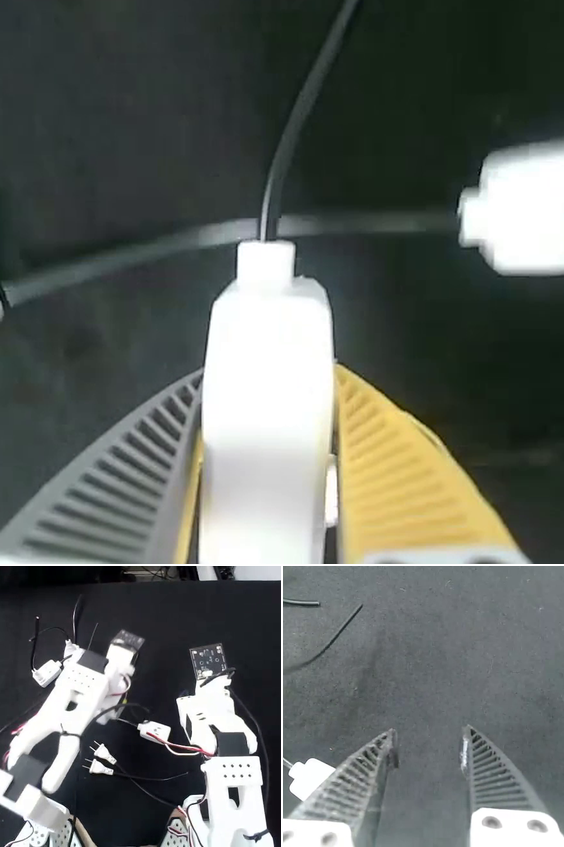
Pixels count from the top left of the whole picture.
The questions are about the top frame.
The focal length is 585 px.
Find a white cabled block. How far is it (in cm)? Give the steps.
Pixel: (262, 444)
Edges: (201, 412), (333, 414)
Apparent size = sqrt((333 - 201)^2 + (414 - 412)^2) = 132 px
Physical size: about 2.4 cm
Depth = focal length * physical size / apparent size = 585 * 2.4 / 132 = 10.6 cm
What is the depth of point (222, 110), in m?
0.157
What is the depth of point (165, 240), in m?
0.170
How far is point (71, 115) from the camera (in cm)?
15.8
